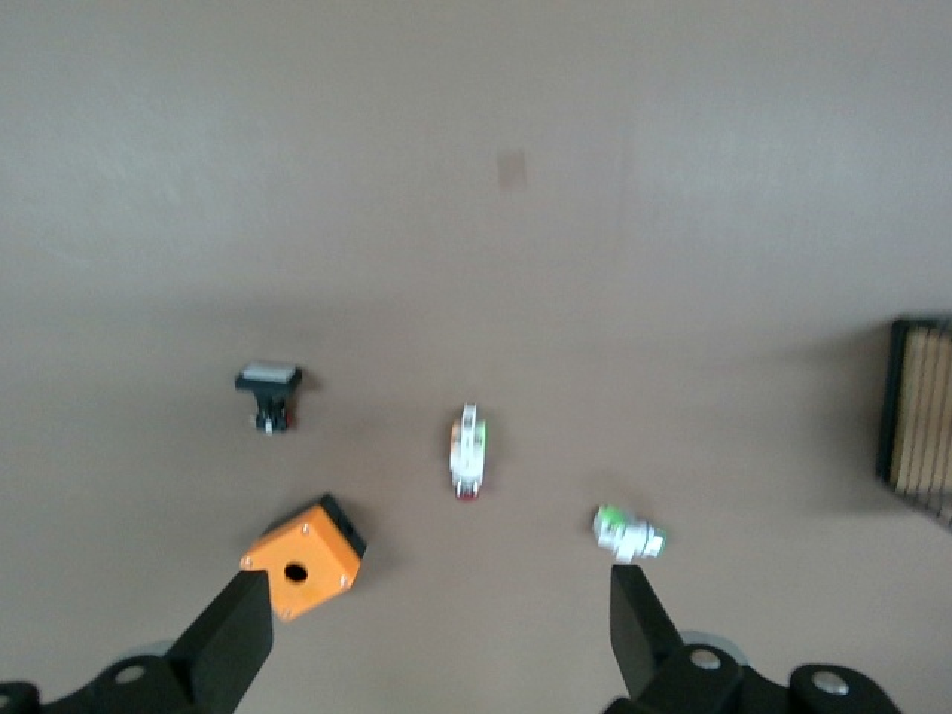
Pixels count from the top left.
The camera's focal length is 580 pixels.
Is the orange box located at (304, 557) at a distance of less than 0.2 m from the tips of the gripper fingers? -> No
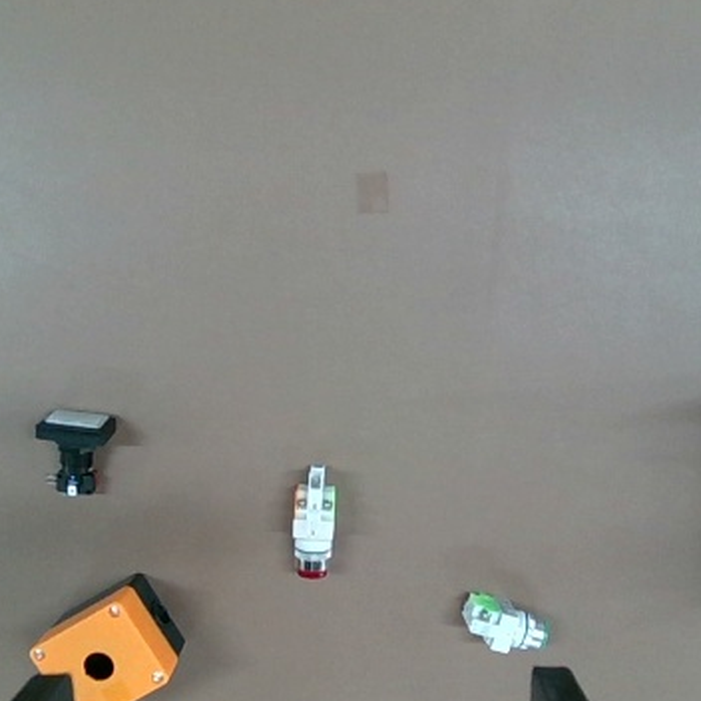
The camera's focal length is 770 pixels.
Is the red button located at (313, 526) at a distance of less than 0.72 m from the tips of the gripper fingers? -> Yes
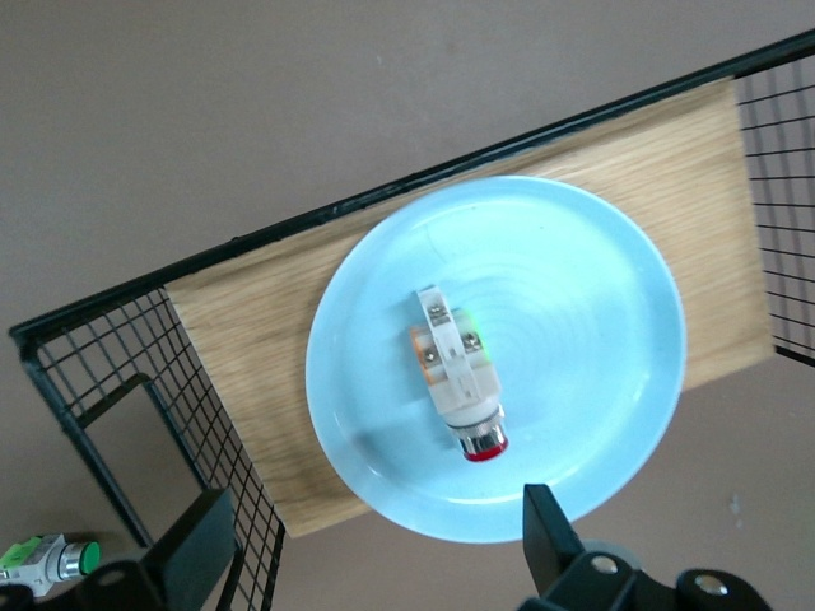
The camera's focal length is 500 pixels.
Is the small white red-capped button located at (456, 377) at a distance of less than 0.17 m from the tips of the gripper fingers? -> Yes
